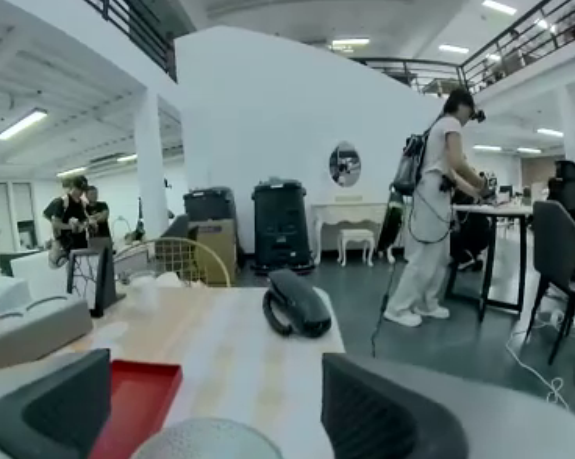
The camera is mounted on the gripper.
Between the spot at [239, 78] and the spot at [357, 278], what's the distance?
1: 9.4 feet 2: 4.7 feet 3: 1.2 feet 4: 2.3 feet
1: 9.4 feet
Between the spot at [371, 199] and the spot at [338, 253], what's the distance?
1: 0.6 feet 2: 5.6 feet 3: 2.7 feet 4: 1.3 feet
3: 2.7 feet
Between the spot at [122, 183] and the spot at [24, 213], what's the distance?
1: 7.4 feet 2: 11.0 feet
1: 7.4 feet
I need to know which of the spot at [371, 199] and the spot at [357, 278] is farther from the camera.
1: the spot at [371, 199] 2: the spot at [357, 278]
1: the spot at [371, 199]
